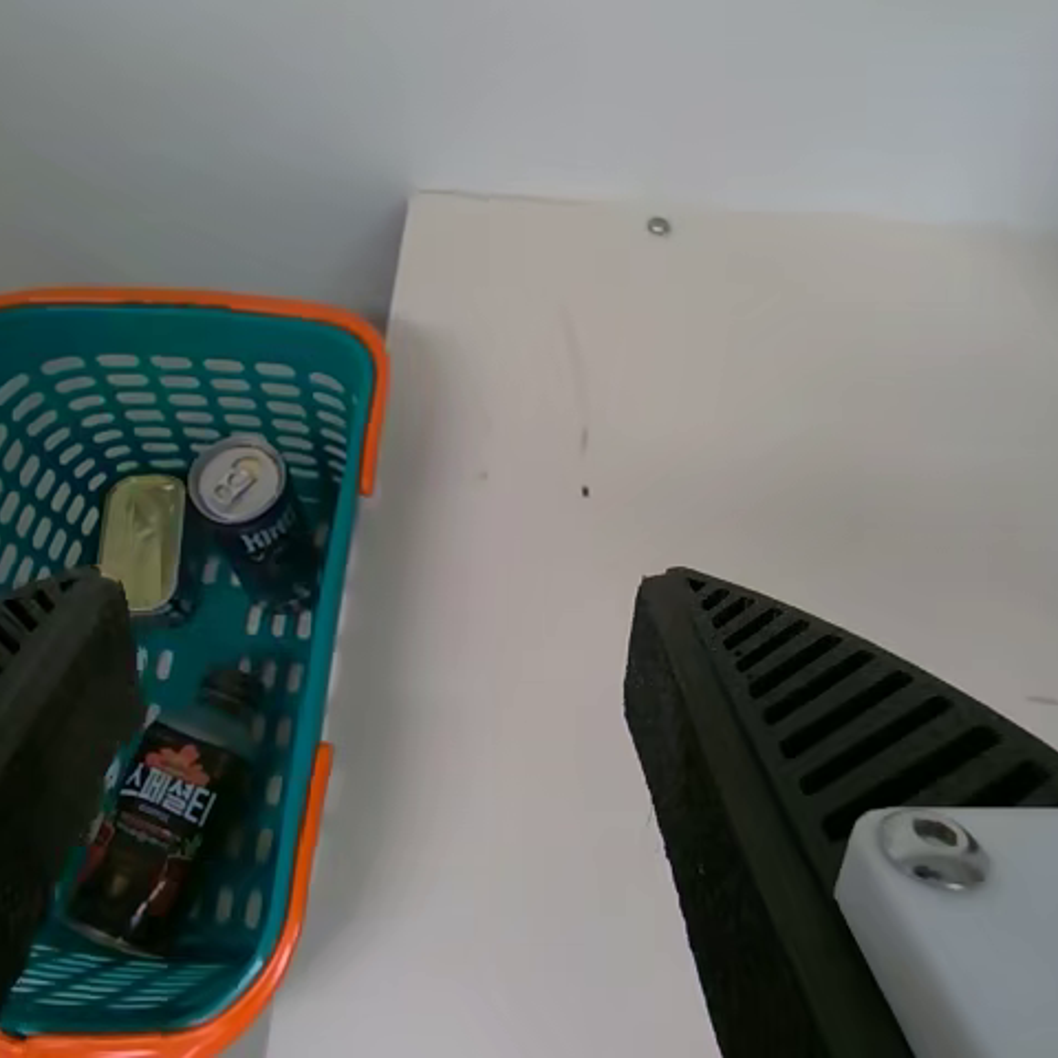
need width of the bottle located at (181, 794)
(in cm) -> approx. 6.6 cm
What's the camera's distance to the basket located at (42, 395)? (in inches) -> approx. 21.6 in
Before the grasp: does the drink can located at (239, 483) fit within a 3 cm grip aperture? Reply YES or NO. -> NO
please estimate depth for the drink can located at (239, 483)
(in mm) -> approx. 482 mm
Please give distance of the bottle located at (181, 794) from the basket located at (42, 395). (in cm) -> approx. 26.6 cm
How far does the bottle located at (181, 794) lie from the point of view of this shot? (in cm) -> approx. 49.0 cm
